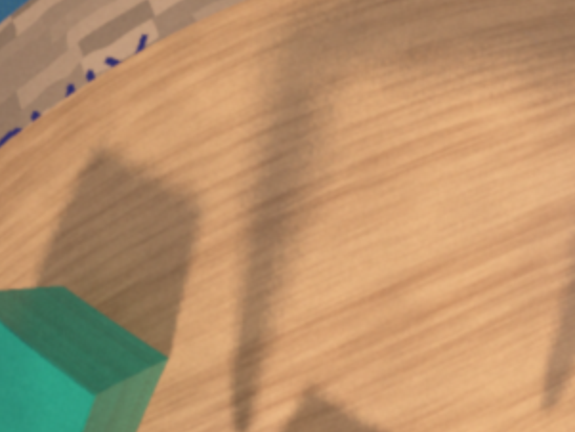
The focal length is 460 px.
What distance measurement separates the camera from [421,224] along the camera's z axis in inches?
5.04

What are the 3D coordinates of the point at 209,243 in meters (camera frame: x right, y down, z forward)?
(-0.023, 0.008, 0.136)

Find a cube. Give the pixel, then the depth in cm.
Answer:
(44, 398), 9.0 cm

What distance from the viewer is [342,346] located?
0.126 m

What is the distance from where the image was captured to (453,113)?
0.430 feet

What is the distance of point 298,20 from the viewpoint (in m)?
0.141

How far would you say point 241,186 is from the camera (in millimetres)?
136

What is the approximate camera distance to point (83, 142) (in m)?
0.146

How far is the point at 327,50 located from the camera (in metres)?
0.139

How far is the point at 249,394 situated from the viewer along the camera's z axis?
128 mm
